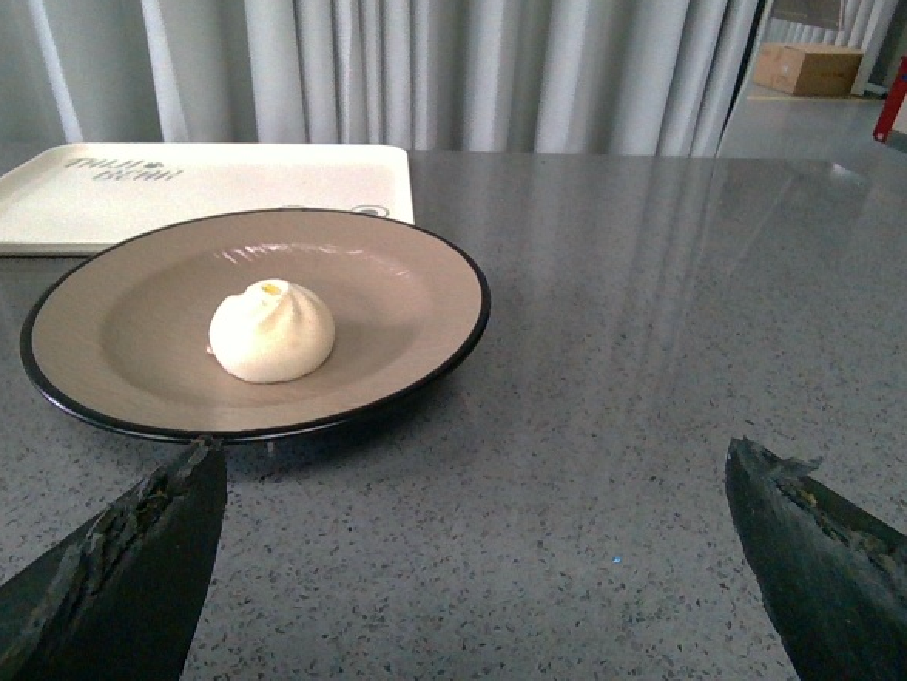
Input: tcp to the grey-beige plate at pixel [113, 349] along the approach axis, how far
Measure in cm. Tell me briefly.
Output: 16.6 cm from the fingertips.
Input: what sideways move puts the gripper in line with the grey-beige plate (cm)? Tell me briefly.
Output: About 15.0 cm to the left, I think.
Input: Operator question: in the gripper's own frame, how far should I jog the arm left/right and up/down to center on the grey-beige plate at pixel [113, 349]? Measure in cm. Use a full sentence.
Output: The gripper should go 15.0 cm to the left and 8.8 cm down.
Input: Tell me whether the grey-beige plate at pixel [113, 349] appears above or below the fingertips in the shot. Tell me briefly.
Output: In the shot, the grey-beige plate at pixel [113, 349] is above the fingertips.
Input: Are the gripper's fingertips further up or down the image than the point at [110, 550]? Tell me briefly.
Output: The gripper's fingertips are further up in the image.
